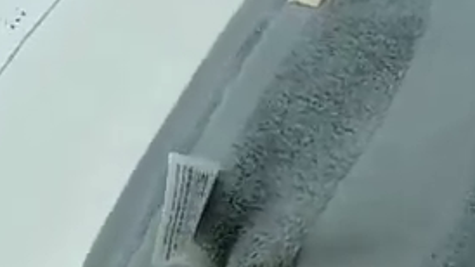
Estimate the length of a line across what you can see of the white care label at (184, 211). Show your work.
Real span ≈ 4.0 cm
Edge pixels: (174, 264), (195, 157)
Span in pixels = √((195 − 174)² + (264 − 157)²) = 109 px
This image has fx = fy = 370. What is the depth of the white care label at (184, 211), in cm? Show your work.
Depth = focal length × real span ÷ span in pixels = 370 × 4.0 ÷ 109 = 13.6 cm
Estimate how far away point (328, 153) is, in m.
0.13
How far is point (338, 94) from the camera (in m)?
0.14
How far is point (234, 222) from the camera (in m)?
0.12
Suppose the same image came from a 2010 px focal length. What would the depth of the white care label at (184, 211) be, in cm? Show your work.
Depth = focal length × real span ÷ span in pixels = 2010 × 4.0 ÷ 109 = 73.8 cm
